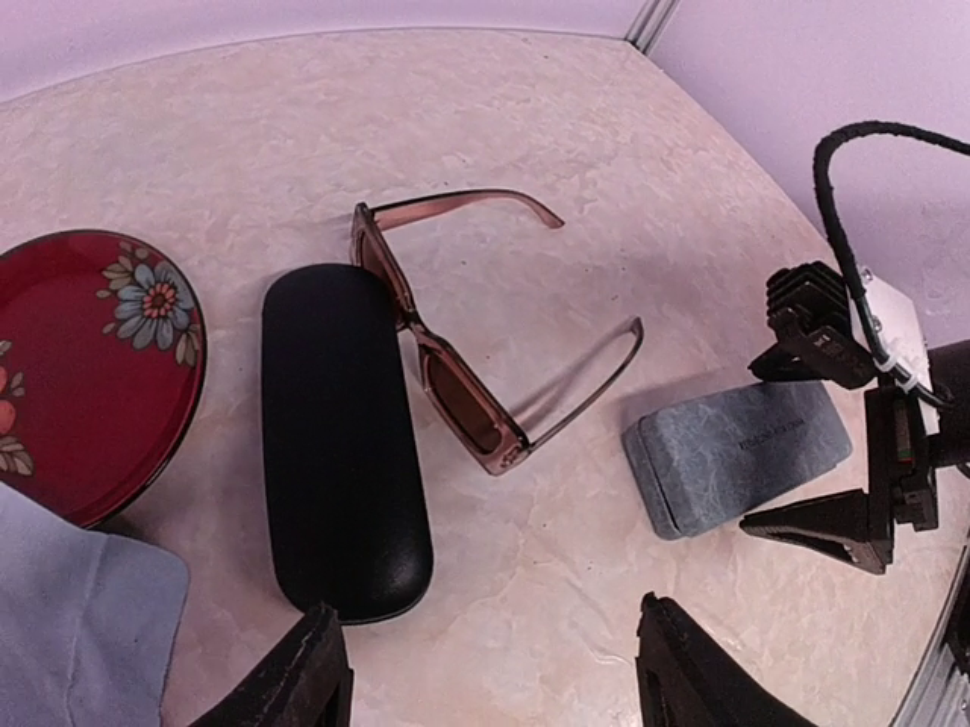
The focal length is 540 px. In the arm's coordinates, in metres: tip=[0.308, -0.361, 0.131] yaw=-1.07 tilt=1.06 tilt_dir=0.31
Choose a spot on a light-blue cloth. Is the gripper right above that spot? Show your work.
Light-blue cloth: at (93, 602)
Spot straight below the gripper: (395, 650)
Error right in the image ≈ -0.125 m
Error up in the image ≈ 0.000 m
Image right, in the arm's axes = (cos(yaw), sin(yaw)) = (cos(-1.07), sin(-1.07)) = (0.480, -0.877)
Image up, in the arm's axes = (-sin(yaw), cos(yaw)) = (0.877, 0.480)
Move = error right × image right + error up × image up = -0.125 × (0.480, -0.877) + 0.000 × (0.877, 0.480) = (-0.060, 0.110) m
Goal = tip + move = (0.308, -0.361) + (-0.060, 0.110) = (0.248, -0.251) m
Distance to move = √((-0.060)² + 0.110²) = 0.125 m
Lined up (within 0.02 m)? 0.125 ≥ 0.02, so no
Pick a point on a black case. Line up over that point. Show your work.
Black case: at (344, 492)
Spot straight below the gripper: (395, 650)
Error right in the image ≈ -0.026 m
Error up in the image ≈ 0.054 m
Image right, in the arm's axes = (cos(yaw), sin(yaw)) = (cos(-1.07), sin(-1.07)) = (0.480, -0.877)
Image up, in the arm's axes = (-sin(yaw), cos(yaw)) = (0.877, 0.480)
Move = error right × image right + error up × image up = -0.026 × (0.480, -0.877) + 0.054 × (0.877, 0.480) = (0.035, 0.049) m
Goal = tip + move = (0.308, -0.361) + (0.035, 0.049) = (0.343, -0.312) m
Distance to move = √(0.035² + 0.049²) = 0.060 m
Lined up to begin with (within 0.02 m)? 0.060 ≥ 0.02, so no
